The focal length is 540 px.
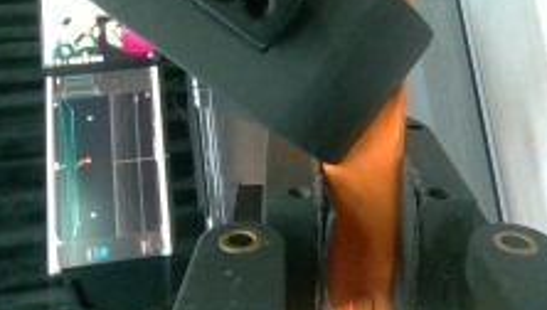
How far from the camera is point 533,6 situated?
0.525ft

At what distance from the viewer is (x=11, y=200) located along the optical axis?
6.257 feet

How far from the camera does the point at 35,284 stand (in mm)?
1863

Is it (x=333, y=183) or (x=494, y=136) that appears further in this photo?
(x=494, y=136)

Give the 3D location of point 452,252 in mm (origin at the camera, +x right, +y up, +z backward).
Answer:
(27, -14, -79)

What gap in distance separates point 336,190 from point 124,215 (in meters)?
1.56

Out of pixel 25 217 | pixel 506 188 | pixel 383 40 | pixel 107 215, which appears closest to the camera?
pixel 383 40

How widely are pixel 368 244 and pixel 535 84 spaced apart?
10.9 cm

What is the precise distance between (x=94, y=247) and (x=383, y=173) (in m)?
1.58

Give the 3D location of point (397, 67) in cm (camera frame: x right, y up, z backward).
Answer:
(1.7, 1.2, -7.3)

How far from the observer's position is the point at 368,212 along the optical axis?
8.6 centimetres

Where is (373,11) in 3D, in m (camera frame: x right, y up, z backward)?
(0.013, 0.019, -0.067)

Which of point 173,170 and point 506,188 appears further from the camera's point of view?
point 173,170

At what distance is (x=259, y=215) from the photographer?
89 millimetres

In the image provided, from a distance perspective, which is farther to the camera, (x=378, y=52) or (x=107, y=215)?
(x=107, y=215)

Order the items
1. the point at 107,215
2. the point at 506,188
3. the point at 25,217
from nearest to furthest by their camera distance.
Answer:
the point at 506,188 → the point at 107,215 → the point at 25,217

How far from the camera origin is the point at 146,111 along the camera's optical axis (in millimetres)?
1640

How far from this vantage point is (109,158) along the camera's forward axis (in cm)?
161.1

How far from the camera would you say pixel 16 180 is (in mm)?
1918

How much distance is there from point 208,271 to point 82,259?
5.225ft

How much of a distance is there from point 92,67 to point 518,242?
171.6cm

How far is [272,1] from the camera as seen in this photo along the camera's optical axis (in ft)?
0.20

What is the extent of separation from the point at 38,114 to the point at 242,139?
1972 mm
